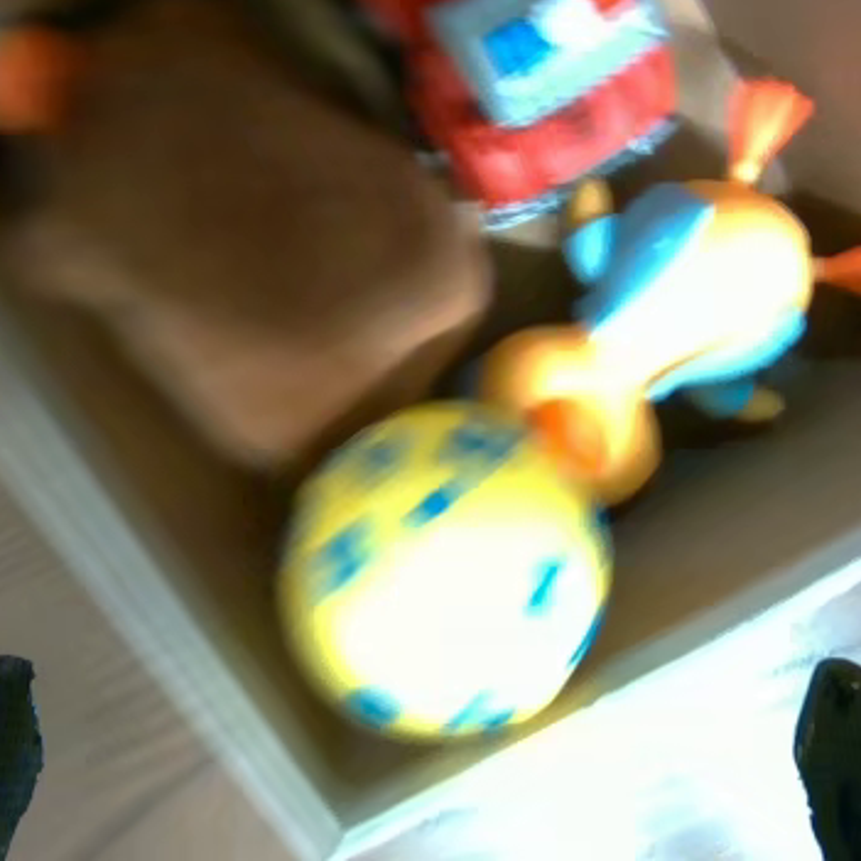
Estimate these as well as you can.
If I draw an arrow from the yellow toy near [697, 268] to the gripper, does it point left or right?
a. right
b. left

b

If the ball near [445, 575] should be pushed toward the brown plush toy near [248, 231], do the fingers go on its left or right side in the camera image?
a. right
b. left

a

Scanning the photo from top to bottom, do you reach the brown plush toy near [248, 231] after the ball?
a. no
b. yes

a

Which side of the ball is the yellow toy near [697, 268] not on, right or left?
a. left
b. right

a

If a hook dragged the brown plush toy near [248, 231] horizontally until it lined up with the picture's centre, would it move left or right?
a. left
b. right

b

Working up from the photo's lower edge, would the ball be met sooner than the yellow toy near [697, 268]?
a. no
b. yes

b

